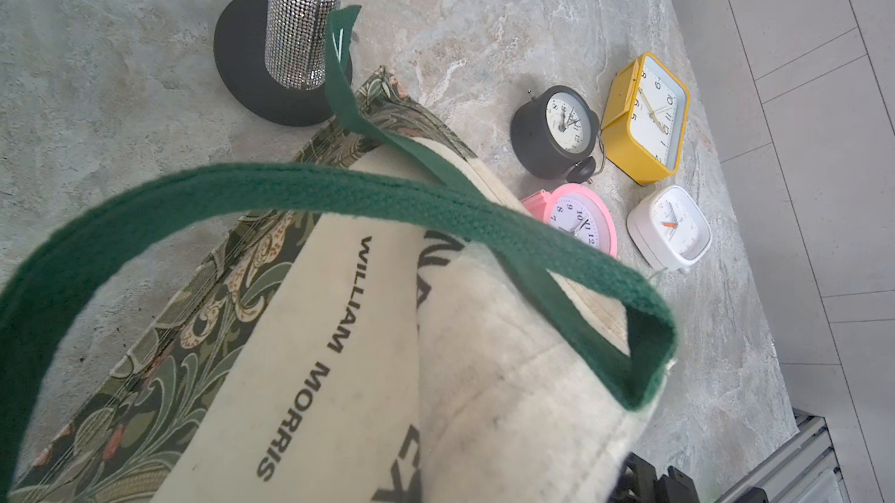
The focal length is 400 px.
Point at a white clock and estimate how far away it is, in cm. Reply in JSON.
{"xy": [668, 228], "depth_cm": 51.7}
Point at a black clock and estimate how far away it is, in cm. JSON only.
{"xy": [554, 131], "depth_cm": 44.0}
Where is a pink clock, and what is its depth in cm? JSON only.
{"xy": [569, 209], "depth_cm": 44.0}
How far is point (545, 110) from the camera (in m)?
0.428
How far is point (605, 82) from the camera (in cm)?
54.1
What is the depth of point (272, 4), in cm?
22.0
